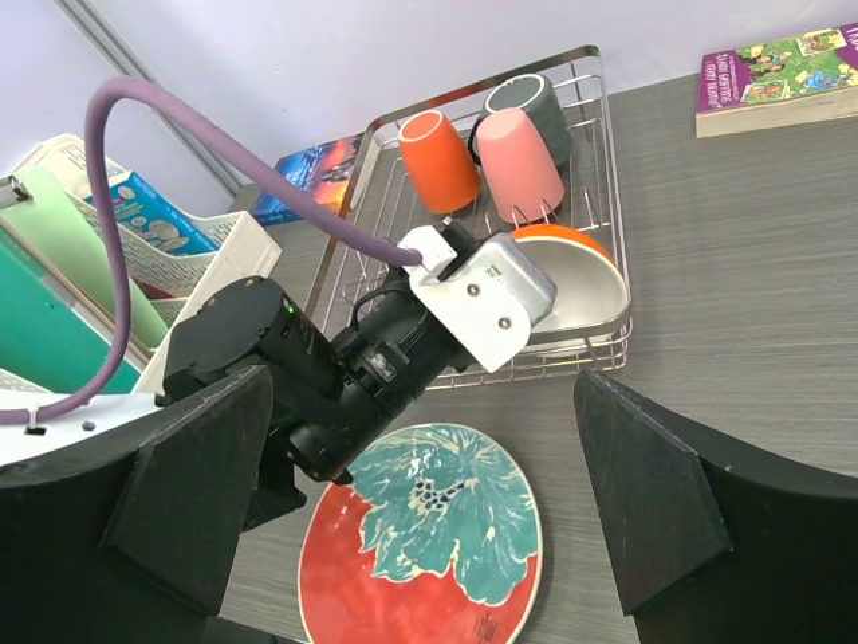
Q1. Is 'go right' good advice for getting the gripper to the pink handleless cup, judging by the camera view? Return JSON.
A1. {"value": "yes"}

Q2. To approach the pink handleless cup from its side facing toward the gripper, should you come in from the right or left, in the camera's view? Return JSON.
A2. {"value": "left"}

